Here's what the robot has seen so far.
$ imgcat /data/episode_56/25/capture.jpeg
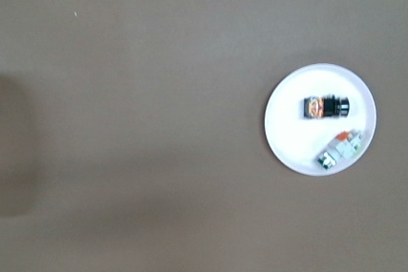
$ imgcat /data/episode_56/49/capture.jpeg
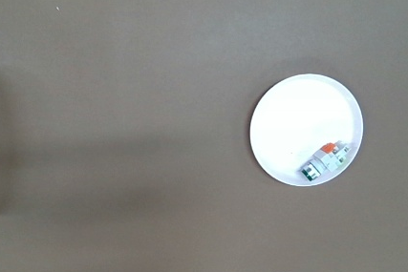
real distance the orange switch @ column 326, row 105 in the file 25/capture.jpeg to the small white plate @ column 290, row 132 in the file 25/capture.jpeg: 7.4 centimetres
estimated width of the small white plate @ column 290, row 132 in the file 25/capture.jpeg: 18.8 centimetres
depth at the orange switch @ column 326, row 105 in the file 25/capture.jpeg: 60.0 centimetres
